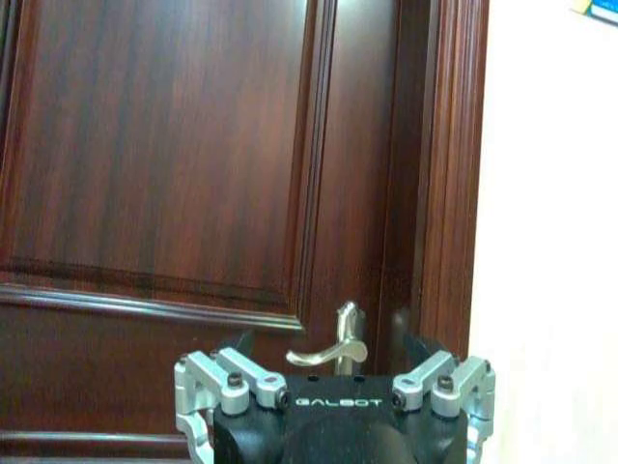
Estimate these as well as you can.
The door handle seen at column 338, row 350 is less than 0.2 m from camera, true?
No

Find the distance between the surface at column 288, row 56 and the camera. (Unit: metres) No need to be exact. Use a full sentence.
The camera is separated from the surface at column 288, row 56 by 0.49 m.

the surface at column 370, row 47 vs the surface at column 456, row 233, which is further away
Use a full sentence.
Depth comparison of the surface at column 370, row 47 and the surface at column 456, row 233: the farther is the surface at column 370, row 47.

Checking: how far is the surface at column 161, row 31 from my camera right now? (Unit: metres) No need to be exact. Use a full sentence.
In camera coordinates, the surface at column 161, row 31 has a depth of 0.46 m.

Estimate the camera's range to the surface at column 401, row 60. (Unit: metres) No need to be exact. Use a full sentence.
From the viewpoint of this photo, the surface at column 401, row 60 is 0.50 m away.

what's the real distance the door handle seen at column 338, row 350 to the surface at column 199, row 118
(Unit: metres) No need to be exact. Use a full sentence.
The door handle seen at column 338, row 350 and the surface at column 199, row 118 sit about 0.33 m from each other.

